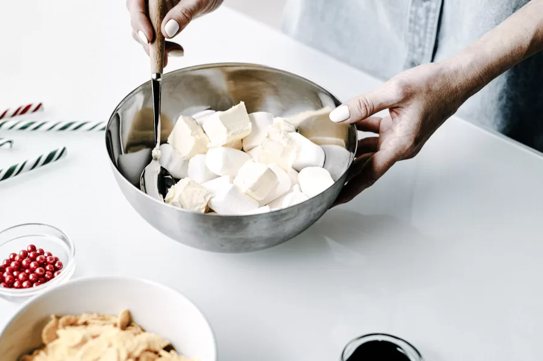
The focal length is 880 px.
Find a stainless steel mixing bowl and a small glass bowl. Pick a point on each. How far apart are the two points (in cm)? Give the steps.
Stainless steel mixing bowl: at (215, 97), depth ≈ 89.1 cm
Small glass bowl: at (18, 244), depth ≈ 79.5 cm
Offset in the image plane ≈ 22.5 cm
Depth offset = 89.1 − 79.5 = 9.6 cm
Total distance = √(offset in the image plane² + depth offset²) = √(22.5² + 9.6²) = 24.5 cm
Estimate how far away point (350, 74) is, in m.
0.994
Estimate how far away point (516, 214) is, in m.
0.827
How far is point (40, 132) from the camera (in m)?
0.919
